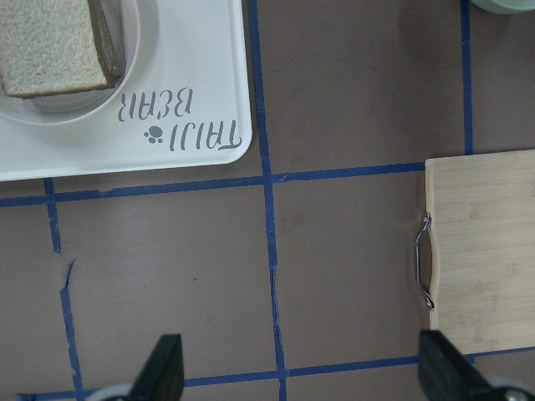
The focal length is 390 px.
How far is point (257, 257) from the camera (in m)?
0.456
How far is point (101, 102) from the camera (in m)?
0.423
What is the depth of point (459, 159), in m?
0.442
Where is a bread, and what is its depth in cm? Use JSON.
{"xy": [56, 46], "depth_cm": 38.0}
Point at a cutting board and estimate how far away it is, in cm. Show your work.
Position in the image: (480, 195)
Opposite edges: (479, 154), (485, 351)
Span in the image = sqrt((485 - 479)**2 + (351 - 154)**2) = 197 px
Physical span ~ 23.8 cm
Distance from the camera = focal length * physical span / span in the image = 390 * 23.8 / 197 = 47.1 cm
